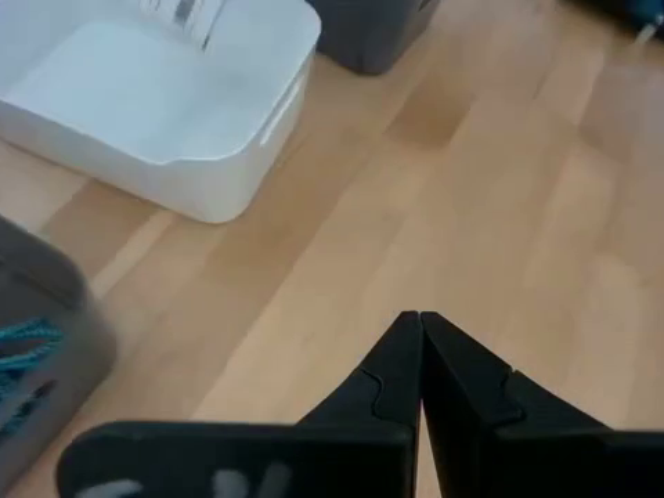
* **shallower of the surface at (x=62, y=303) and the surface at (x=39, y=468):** the surface at (x=39, y=468)
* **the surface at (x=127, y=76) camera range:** 336 mm
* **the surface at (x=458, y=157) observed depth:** 351 mm
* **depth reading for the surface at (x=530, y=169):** 355 mm
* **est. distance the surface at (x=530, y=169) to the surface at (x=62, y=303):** 341 mm
